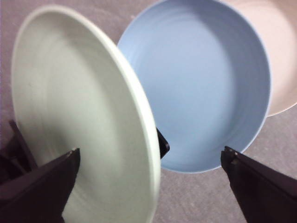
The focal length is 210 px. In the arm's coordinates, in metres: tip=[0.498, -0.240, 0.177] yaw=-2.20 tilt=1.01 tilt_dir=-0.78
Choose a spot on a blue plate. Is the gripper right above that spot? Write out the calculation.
Blue plate: pixel (208, 83)
Where the gripper would land: (151, 154)
Error right in the image: about 0.076 m
Error up in the image: about 0.111 m
Image right, in the arm's axes = (cos(yaw), sin(yaw)) = (cos(-2.20), sin(-2.20)) = (-0.589, -0.808)
Image up, in the arm's axes = (-sin(yaw), cos(yaw)) = (0.808, -0.589)
Move = error right * image right + error up * image up = 0.076 * (-0.589, -0.808) + 0.111 * (0.808, -0.589) = (0.045, -0.127) m
New position = tip + move = (0.498, -0.240) + (0.045, -0.127) = (0.543, -0.367) m
Length of the move = sqrt(0.045^2 + (-0.127)^2) = 0.135 m
Lined up (within 0.02 m)? 0.135 >= 0.02, so no
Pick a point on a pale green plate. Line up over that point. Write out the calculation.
Pale green plate: pixel (70, 111)
Where the gripper would land: (151, 154)
Error right in the image: about -0.066 m
Error up in the image: about 0.061 m
Image right, in the arm's axes = (cos(yaw), sin(yaw)) = (cos(-2.20), sin(-2.20)) = (-0.589, -0.808)
Image up, in the arm's axes = (-sin(yaw), cos(yaw)) = (0.808, -0.589)
Move = error right * image right + error up * image up = -0.066 * (-0.589, -0.808) + 0.061 * (0.808, -0.589) = (0.088, 0.017) m
New position = tip + move = (0.498, -0.240) + (0.088, 0.017) = (0.586, -0.223) m
Length of the move = sqrt(0.088^2 + 0.017^2) = 0.090 m
Lined up before the move (within 0.02 m)? 0.090 >= 0.02, so no
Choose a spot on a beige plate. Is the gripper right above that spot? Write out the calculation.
Beige plate: pixel (278, 46)
Where the gripper would land: (151, 154)
Error right in the image: about 0.206 m
Error up in the image: about 0.214 m
Image right, in the arm's axes = (cos(yaw), sin(yaw)) = (cos(-2.20), sin(-2.20)) = (-0.589, -0.808)
Image up, in the arm's axes = (-sin(yaw), cos(yaw)) = (0.808, -0.589)
Move = error right * image right + error up * image up = 0.206 * (-0.589, -0.808) + 0.214 * (0.808, -0.589) = (0.052, -0.292) m
New position = tip + move = (0.498, -0.240) + (0.052, -0.292) = (0.550, -0.532) m
Length of the move = sqrt(0.052^2 + (-0.292)^2) = 0.297 m
Lined up (within 0.02 m)? 0.297 >= 0.02, so no
